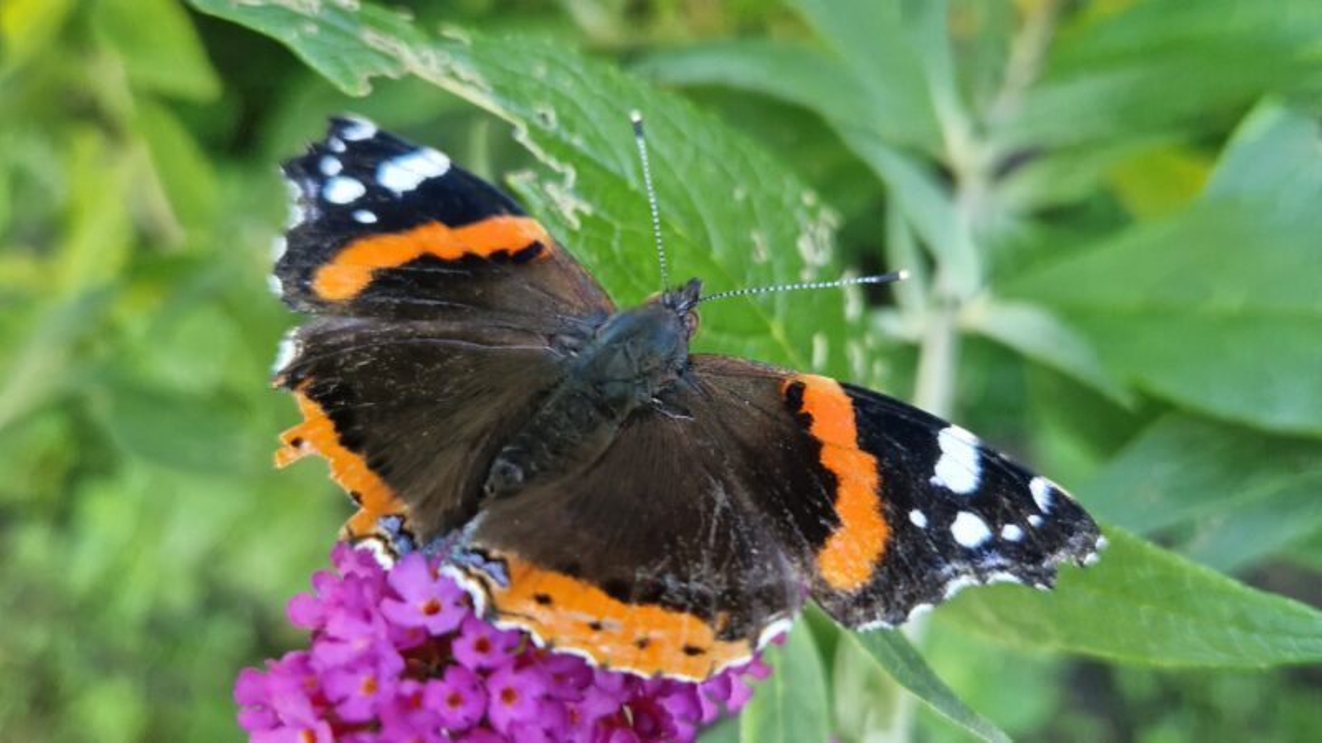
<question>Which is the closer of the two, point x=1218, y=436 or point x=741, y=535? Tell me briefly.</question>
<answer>Point x=741, y=535 is closer to the camera.</answer>
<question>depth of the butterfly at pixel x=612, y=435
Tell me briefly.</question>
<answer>About 12.7 cm from the camera.</answer>
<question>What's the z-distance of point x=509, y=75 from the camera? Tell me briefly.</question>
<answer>The depth is 13.0 cm.</answer>
